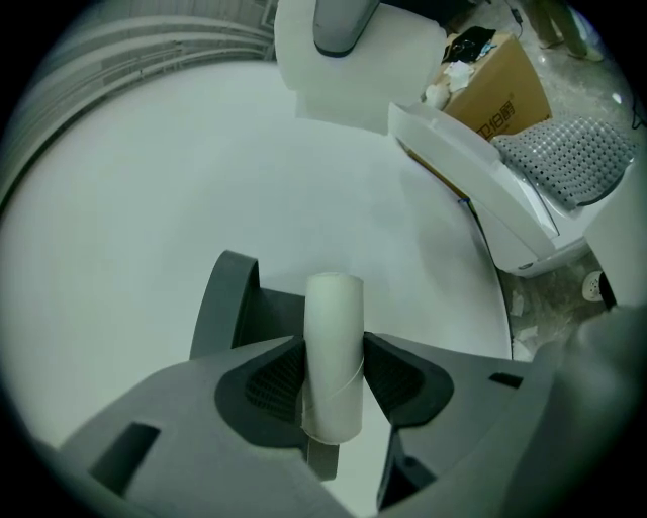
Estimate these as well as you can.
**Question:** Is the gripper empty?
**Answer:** No, it is holding a white cylinder.

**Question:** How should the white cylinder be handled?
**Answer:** Hold it gently around its sides so it doesn't get crushed or slip.

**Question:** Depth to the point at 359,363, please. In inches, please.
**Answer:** About 3.5 inches from the camera.

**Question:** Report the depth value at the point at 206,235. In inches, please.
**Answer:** The camera is 6.8 inches from the point at 206,235.

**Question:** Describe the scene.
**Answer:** A gripper holds a white cylinder between its dark ridged finger pads, above a plain white surface. At the upper right are an open cardboard box and white equipment with a grey dotted part. A person's legs are partly visible at the top right edge.

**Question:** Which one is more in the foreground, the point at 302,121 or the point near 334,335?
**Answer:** The point near 334,335 is nearer.

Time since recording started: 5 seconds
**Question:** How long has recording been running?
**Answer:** Recording has been running for 5 seconds.

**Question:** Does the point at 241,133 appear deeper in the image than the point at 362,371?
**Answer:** Yes

